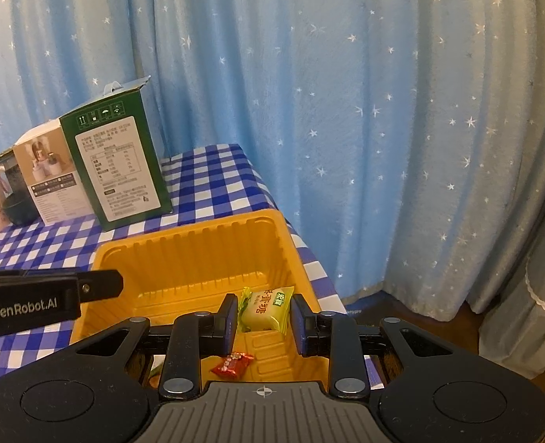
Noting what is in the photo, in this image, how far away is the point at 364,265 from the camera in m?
1.02

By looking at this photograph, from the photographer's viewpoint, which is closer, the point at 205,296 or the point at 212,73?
the point at 205,296

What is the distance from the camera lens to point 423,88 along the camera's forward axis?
61.8 cm

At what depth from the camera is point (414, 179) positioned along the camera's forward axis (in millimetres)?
787

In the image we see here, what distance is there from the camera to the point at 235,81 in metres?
0.64

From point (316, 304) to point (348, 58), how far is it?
1.914 feet

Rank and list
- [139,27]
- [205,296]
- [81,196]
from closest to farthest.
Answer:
[205,296]
[81,196]
[139,27]

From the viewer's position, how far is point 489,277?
0.90 meters

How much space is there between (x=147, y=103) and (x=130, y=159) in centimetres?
9.6

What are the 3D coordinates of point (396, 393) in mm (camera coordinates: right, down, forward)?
(27, 37, 51)

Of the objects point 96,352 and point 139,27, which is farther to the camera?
point 139,27

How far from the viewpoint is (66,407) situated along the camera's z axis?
39 mm

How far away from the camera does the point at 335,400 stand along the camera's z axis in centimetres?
5.3

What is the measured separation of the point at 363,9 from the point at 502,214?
2.322ft

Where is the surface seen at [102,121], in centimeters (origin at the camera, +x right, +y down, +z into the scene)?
(-22.9, -13.9, 33.5)

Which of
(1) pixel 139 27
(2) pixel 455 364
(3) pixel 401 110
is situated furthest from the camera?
(3) pixel 401 110

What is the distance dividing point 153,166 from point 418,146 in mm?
670

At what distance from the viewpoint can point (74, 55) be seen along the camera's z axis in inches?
22.49

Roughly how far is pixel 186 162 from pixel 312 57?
36.5 centimetres

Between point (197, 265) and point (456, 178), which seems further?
point (456, 178)

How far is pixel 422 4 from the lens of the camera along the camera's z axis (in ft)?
1.59

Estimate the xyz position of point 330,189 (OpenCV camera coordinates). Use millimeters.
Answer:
(158, -89, 796)

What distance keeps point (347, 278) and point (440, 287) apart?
14.28 inches
